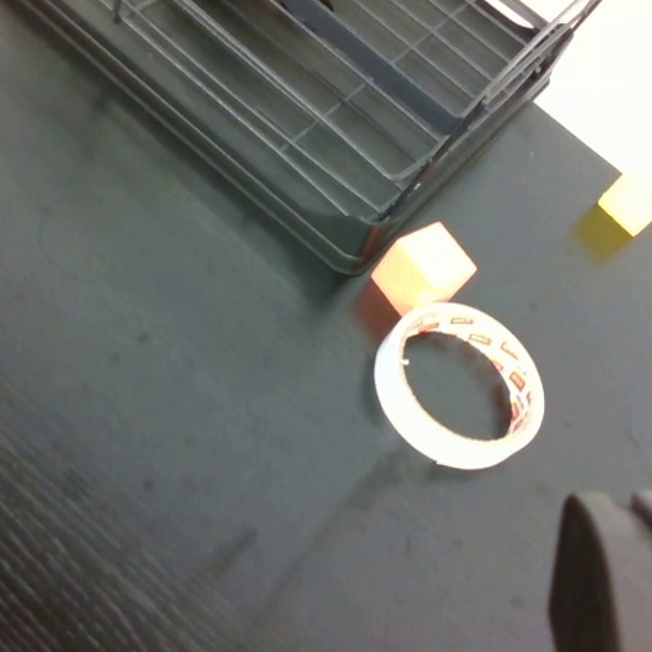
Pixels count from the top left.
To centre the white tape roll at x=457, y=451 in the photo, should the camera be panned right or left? right
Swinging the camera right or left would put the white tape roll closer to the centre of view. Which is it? right
